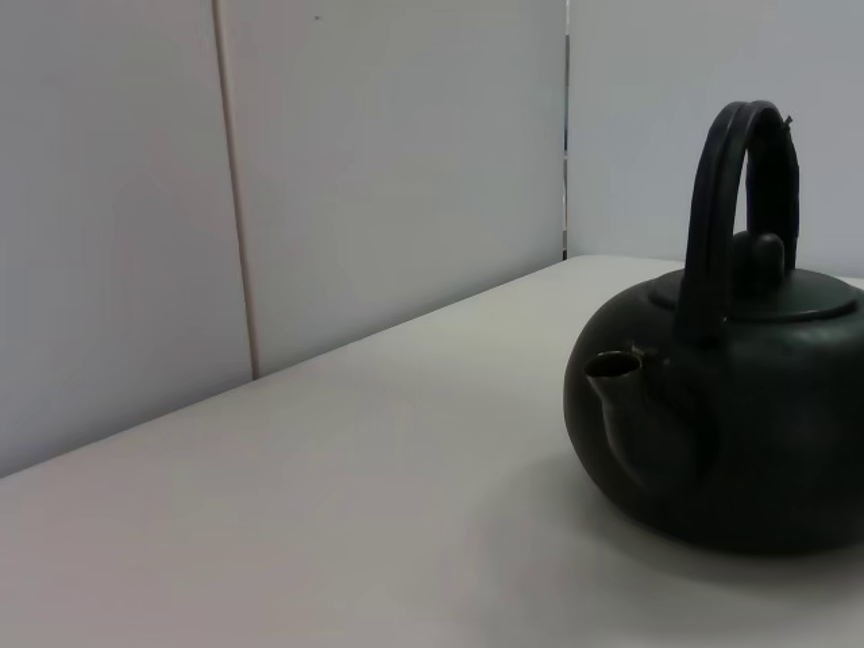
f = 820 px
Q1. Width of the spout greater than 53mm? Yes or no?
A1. No.

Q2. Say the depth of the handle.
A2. 289mm.

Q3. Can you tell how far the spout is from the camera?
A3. 261mm.

